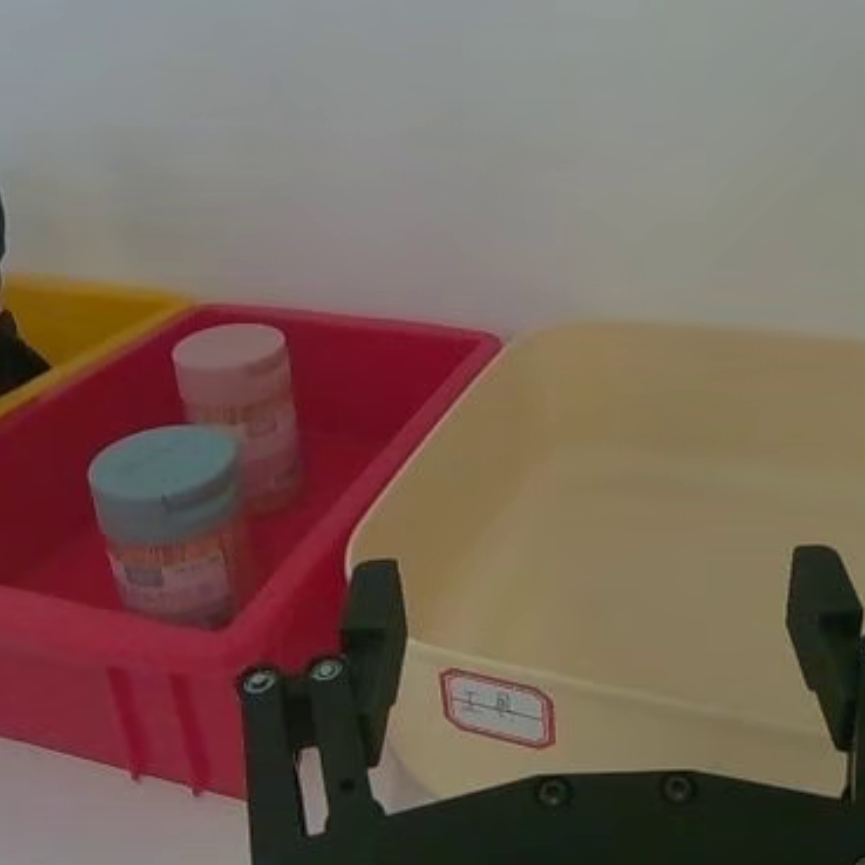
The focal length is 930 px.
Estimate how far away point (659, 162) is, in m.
0.43
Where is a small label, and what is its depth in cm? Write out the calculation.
Position in the image: (495, 709)
Endpoints: (441, 694), (555, 723)
Apparent size = √((555 − 441)² + (723 − 694)²) = 118 px
Real size ≈ 3.0 cm
Distance from the camera = focal length × real size / apparent size = 930 × 3.0 / 118 = 23.6 cm
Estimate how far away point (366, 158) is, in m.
0.47
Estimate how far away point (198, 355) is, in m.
0.40
